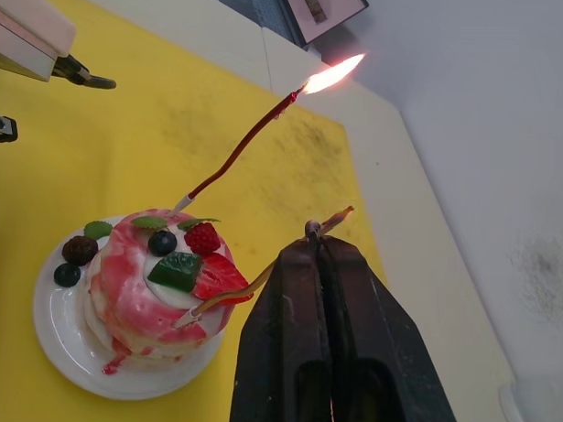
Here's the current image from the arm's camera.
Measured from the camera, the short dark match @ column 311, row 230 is 10.4 centimeters away.
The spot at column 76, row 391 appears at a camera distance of 20.2 centimeters.
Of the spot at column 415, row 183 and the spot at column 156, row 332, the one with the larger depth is the spot at column 415, row 183.
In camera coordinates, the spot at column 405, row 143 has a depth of 76.5 centimeters.
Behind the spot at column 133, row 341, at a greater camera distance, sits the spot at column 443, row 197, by 53.2 centimeters.
